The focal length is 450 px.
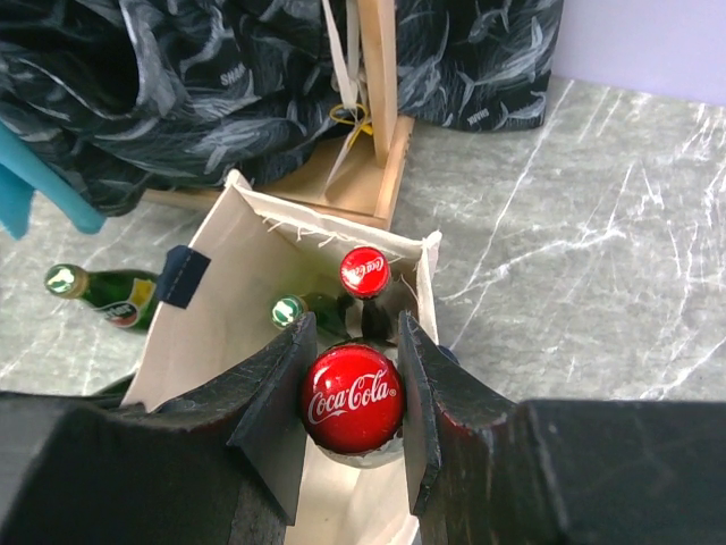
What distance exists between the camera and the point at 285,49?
0.383m

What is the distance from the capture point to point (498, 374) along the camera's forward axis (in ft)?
1.627

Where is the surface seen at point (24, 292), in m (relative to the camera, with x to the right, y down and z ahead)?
(-0.437, 0.028, 0.555)

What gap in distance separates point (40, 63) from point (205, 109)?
3.85 inches

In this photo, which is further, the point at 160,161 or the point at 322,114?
the point at 322,114

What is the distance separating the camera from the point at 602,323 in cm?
50.1

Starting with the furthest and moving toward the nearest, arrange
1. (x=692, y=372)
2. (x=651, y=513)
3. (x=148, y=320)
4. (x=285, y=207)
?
(x=692, y=372) → (x=148, y=320) → (x=285, y=207) → (x=651, y=513)

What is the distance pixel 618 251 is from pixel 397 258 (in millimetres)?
356

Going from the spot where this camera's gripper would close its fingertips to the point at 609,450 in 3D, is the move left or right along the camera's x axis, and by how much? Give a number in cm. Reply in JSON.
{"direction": "right", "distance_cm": 2.2}

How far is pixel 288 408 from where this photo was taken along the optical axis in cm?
8.9

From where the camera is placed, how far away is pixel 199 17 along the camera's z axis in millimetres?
261

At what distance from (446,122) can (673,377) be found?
0.383m

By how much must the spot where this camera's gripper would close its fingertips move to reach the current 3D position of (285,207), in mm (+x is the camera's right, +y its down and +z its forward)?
(-51, -59, 139)

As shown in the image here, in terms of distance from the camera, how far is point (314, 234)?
305 millimetres

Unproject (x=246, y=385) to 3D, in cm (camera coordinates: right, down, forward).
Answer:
(-2.4, 2.2, 8.6)

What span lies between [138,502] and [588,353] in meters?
0.529

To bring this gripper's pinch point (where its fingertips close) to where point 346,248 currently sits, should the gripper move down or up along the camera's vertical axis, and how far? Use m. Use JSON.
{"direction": "up", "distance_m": 0.033}

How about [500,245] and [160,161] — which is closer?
[160,161]

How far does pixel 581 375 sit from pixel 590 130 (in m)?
0.302

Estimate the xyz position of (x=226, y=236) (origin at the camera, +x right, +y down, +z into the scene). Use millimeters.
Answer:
(-100, -23, 306)

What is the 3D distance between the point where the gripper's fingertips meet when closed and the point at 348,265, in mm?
95

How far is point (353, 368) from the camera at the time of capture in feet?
0.364

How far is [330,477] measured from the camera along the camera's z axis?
0.479 meters

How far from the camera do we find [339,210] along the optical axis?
541mm

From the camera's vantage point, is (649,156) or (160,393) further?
(649,156)

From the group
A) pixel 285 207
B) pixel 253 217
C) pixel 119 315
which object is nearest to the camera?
pixel 285 207

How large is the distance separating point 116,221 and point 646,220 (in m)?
0.656
